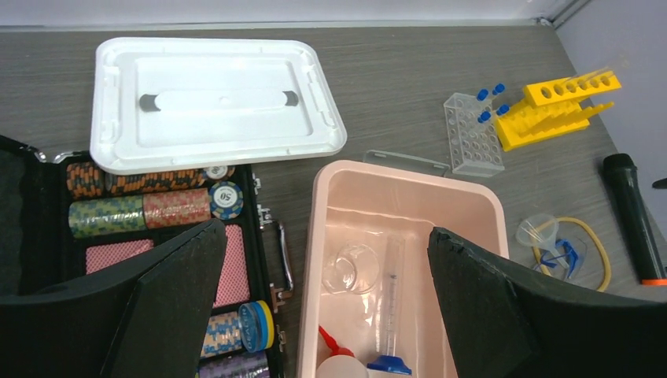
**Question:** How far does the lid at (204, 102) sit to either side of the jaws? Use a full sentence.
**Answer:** The left/right gap between the gripper fingers and the lid at (204, 102) measures 165 mm left.

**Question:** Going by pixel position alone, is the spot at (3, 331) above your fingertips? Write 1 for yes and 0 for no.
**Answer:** 0.

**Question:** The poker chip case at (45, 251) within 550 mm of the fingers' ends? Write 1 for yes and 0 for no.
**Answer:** 1

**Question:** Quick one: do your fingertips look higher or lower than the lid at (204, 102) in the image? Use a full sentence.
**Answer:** In the image, the fingertips appear lower than the lid at (204, 102).

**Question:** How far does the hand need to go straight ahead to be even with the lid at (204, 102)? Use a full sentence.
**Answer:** Projected onto the approach axis, the distance from the fingertips to the lid at (204, 102) comes to 292 mm.

